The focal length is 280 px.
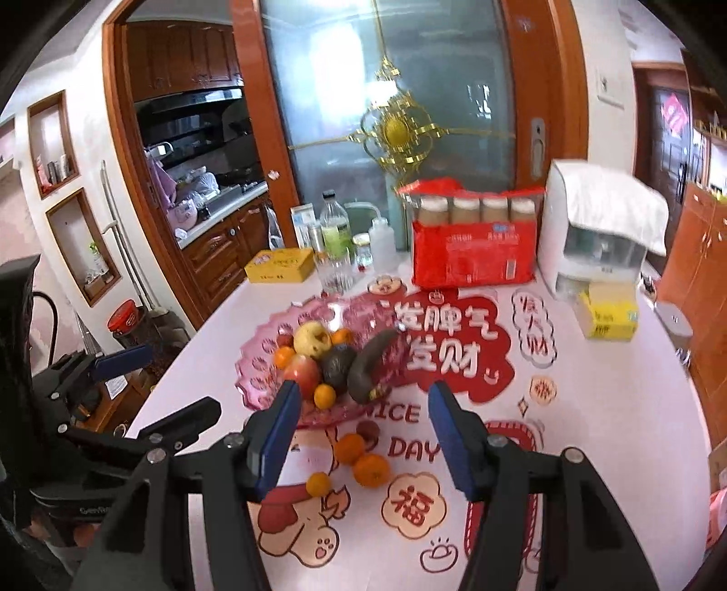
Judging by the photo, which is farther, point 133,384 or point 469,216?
point 133,384

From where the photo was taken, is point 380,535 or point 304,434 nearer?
point 380,535

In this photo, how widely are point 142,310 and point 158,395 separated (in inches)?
39.70

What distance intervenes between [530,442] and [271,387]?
1.318 ft

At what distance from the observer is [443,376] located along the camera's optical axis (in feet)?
1.40

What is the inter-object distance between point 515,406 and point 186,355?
0.67 meters

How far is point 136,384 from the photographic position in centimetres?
108.7

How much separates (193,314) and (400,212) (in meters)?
1.19

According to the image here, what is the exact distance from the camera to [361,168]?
67.1 cm

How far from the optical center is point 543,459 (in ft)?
0.21

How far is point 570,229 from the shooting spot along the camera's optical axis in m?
0.41

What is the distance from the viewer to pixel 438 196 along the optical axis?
49.9cm

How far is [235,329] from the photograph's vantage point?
23.28 inches

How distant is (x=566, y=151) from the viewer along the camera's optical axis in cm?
43.6

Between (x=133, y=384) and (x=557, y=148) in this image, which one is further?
(x=133, y=384)

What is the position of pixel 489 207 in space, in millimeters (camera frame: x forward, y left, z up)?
(489, -251, 212)

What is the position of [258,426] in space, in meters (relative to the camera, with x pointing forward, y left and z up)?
(0.083, 0.035, -0.038)
